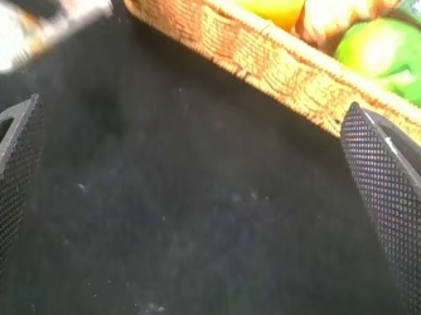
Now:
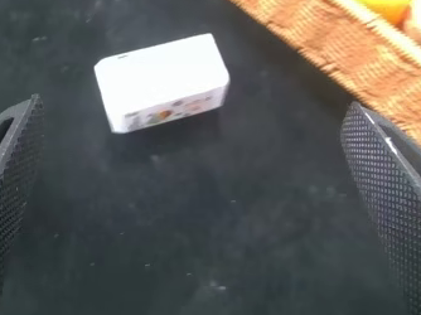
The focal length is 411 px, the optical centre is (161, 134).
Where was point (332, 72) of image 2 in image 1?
[246, 77]
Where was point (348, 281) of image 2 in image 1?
[281, 280]
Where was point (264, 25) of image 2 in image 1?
[177, 41]
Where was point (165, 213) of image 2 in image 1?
[98, 243]
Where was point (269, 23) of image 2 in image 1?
[180, 38]
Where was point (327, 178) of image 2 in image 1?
[251, 182]
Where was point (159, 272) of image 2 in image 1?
[98, 303]
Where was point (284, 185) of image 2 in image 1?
[211, 196]
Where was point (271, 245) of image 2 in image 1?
[204, 257]
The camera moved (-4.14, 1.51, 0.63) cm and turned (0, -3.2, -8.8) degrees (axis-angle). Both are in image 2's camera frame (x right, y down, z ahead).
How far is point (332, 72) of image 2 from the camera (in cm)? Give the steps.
Same point in image 1: (246, 77)
Lens distortion: small
Corrected for the turn = (246, 77) rotated by (0, 3.2, 8.8) degrees = (278, 92)
Disparity in x = 278 − 332 = -54 px
Pixels from centre = 278 − 161 = 117 px
Depth = (focal length × move right − pixels from centre × move ahead) / disparity = (411 × (-4.14) − 117 × 0.63) / (-54) = (-1701.54 − 73.71) / (-54) = -1775.25 / (-54) = 32.9 cm
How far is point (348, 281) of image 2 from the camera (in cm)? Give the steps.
Same point in image 1: (281, 280)
Lens distortion: small
Corrected for the turn = (281, 280) rotated by (0, 3.2, 8.8) degrees = (282, 301)
Disparity in x = 282 − 348 = -66 px
Pixels from centre = 282 − 161 = 121 px
Depth = (focal length × move right − pixels from centre × move ahead) / disparity = (411 × (-4.14) − 121 × 0.63) / (-66) = (-1701.54 − 76.23) / (-66) = -1777.77 / (-66) = 26.9 cm
